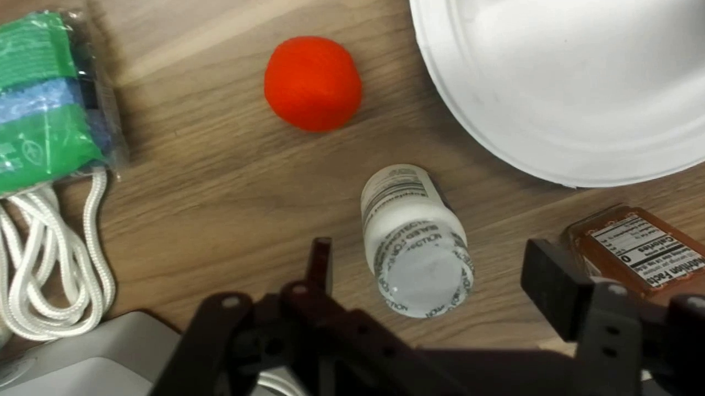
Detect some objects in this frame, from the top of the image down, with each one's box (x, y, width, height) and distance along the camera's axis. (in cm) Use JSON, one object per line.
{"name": "white plate", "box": [410, 0, 295, 187], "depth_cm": 21.4}
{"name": "green plastic package", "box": [0, 12, 105, 182], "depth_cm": 18.2}
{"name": "red ball", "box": [264, 36, 98, 96], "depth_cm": 16.7}
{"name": "white pill bottle", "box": [361, 164, 113, 154], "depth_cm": 15.7}
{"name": "white rope", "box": [0, 169, 116, 172], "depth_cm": 24.2}
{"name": "brown sauce bottle", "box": [566, 205, 139, 100], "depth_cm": 20.8}

